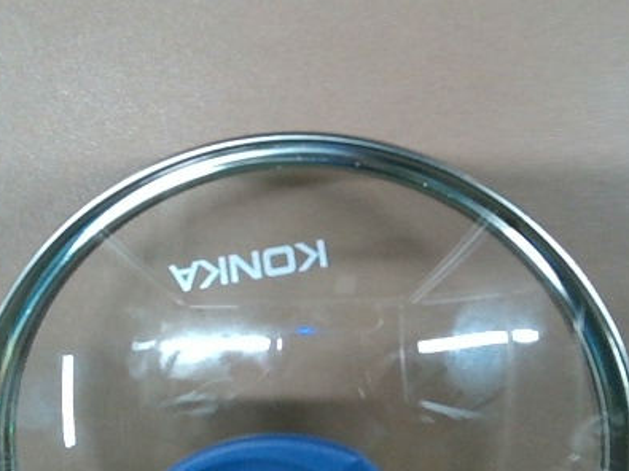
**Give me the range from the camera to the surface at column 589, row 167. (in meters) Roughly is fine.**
Approximately 0.20 meters.

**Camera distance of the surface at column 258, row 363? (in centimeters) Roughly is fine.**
Approximately 20 centimeters.

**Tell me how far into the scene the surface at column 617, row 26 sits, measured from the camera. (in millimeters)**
Approximately 191 millimeters.

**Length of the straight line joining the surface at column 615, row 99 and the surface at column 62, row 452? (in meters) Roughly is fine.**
Approximately 0.21 meters.

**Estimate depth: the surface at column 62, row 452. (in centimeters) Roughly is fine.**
Approximately 21 centimeters.

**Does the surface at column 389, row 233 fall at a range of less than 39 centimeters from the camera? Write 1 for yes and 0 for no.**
1

